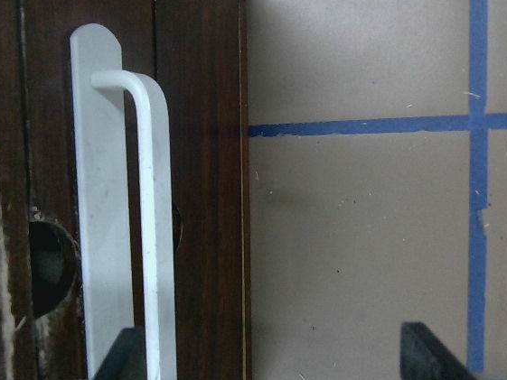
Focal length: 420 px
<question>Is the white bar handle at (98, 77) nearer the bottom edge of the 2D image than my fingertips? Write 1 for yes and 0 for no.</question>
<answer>0</answer>
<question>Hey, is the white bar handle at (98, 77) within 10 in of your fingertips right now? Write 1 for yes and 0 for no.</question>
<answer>1</answer>
